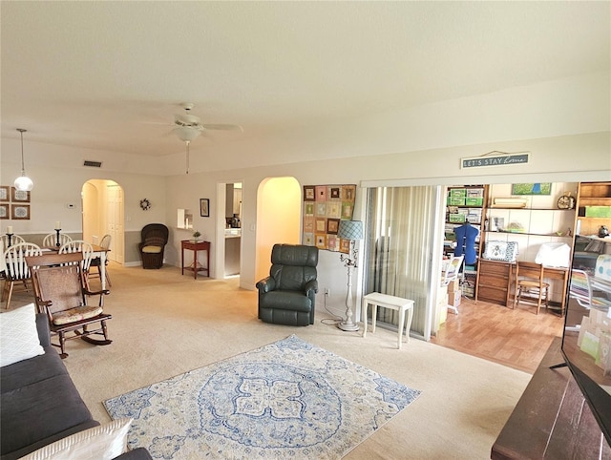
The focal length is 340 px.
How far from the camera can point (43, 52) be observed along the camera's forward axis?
260 cm

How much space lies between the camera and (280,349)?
3779 millimetres

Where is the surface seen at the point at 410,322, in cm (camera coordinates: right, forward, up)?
(123, 400, -108)

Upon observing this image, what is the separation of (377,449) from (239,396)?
118 cm

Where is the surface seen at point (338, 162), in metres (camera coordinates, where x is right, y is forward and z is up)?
(0.47, 4.84, 0.96)

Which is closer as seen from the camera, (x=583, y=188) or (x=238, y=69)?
(x=238, y=69)

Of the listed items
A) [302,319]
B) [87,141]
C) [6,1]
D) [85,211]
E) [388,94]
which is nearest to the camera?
[6,1]

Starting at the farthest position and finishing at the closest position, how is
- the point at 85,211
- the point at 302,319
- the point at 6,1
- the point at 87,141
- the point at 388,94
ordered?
the point at 85,211, the point at 87,141, the point at 302,319, the point at 388,94, the point at 6,1

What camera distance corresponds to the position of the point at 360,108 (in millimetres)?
3949

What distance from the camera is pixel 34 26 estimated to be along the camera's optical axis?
7.32 ft

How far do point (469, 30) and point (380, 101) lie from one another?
60.2 inches

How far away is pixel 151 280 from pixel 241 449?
5.40 metres

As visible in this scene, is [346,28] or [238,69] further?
[238,69]

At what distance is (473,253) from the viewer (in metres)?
6.10

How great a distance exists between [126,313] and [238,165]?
3.10m

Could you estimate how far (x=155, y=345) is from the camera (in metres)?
3.81

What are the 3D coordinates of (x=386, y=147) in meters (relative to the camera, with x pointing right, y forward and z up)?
(1.01, 4.26, 1.03)

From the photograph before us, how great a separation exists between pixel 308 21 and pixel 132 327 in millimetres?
4019

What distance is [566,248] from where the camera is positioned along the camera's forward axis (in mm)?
5504

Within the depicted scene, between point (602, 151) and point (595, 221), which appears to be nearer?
point (602, 151)

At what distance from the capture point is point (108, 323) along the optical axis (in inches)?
175

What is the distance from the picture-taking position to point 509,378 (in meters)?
3.27

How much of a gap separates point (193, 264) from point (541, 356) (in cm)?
634
